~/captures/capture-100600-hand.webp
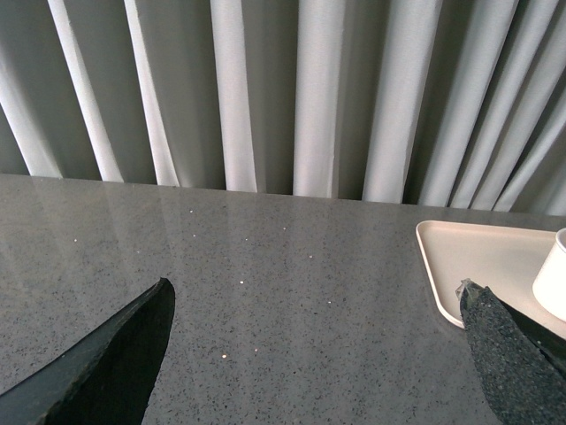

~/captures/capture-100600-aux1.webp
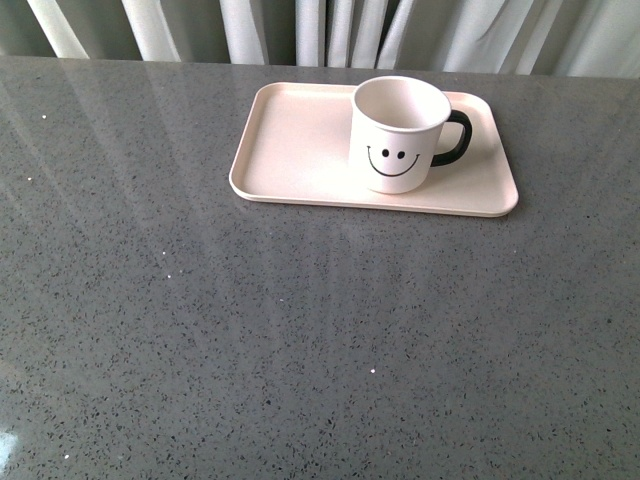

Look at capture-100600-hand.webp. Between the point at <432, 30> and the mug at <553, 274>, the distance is 0.35 m.
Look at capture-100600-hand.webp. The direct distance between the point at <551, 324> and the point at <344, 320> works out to 0.24 m.
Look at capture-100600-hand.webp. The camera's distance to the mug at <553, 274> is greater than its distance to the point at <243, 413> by 0.08 m.
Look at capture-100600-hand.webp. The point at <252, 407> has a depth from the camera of 0.32 m.
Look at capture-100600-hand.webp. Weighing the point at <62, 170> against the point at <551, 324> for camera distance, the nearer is the point at <551, 324>.
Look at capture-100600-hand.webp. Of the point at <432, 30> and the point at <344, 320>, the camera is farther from the point at <432, 30>.
